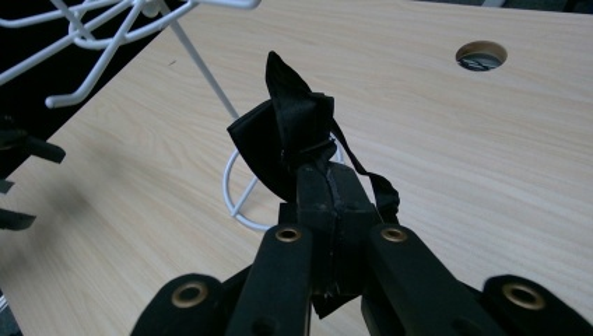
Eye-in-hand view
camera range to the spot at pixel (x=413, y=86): 0.337 metres
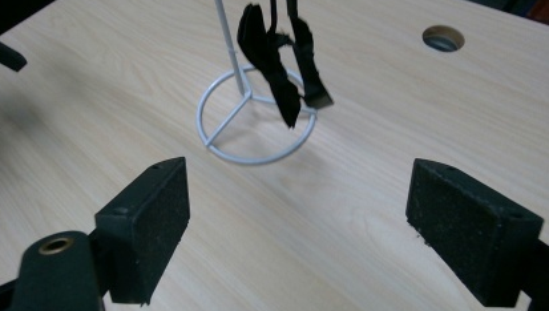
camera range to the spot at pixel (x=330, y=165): 0.293 metres
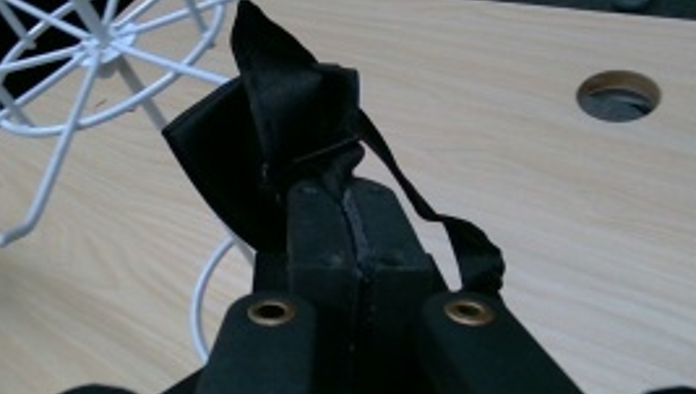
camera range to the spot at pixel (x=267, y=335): 0.066 metres
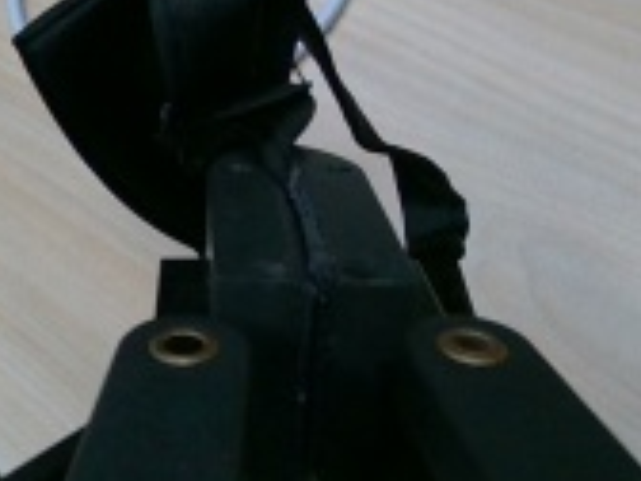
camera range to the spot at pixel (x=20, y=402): 0.250 metres
